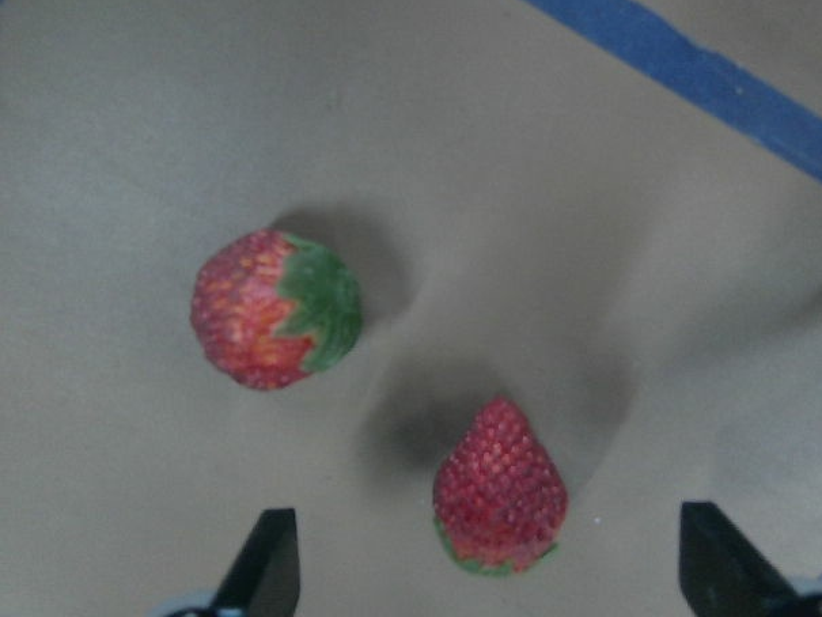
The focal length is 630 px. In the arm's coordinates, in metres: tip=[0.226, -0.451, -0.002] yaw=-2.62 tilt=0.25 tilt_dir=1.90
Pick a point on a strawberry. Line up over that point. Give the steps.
Strawberry: at (276, 317)
Where the gripper would land: (484, 519)
Offset right in the picture ≈ -0.039 m
Offset up in the picture ≈ 0.066 m
Picture right, in the arm's axes = (cos(yaw), sin(yaw)) = (cos(-2.62), sin(-2.62)) = (-0.867, -0.498)
Picture up, in the arm's axes = (-sin(yaw), cos(yaw)) = (0.498, -0.867)
Move = offset right × picture right + offset up × picture up = -0.039 × (-0.867, -0.498) + 0.066 × (0.498, -0.867) = (0.067, -0.038) m
Target = tip + move = (0.226, -0.451) + (0.067, -0.038) = (0.293, -0.489) m
Distance to move = √(0.067² + (-0.038)²) = 0.077 m
Lined up to begin with (within 0.02 m)? 0.077 ≥ 0.02, so no
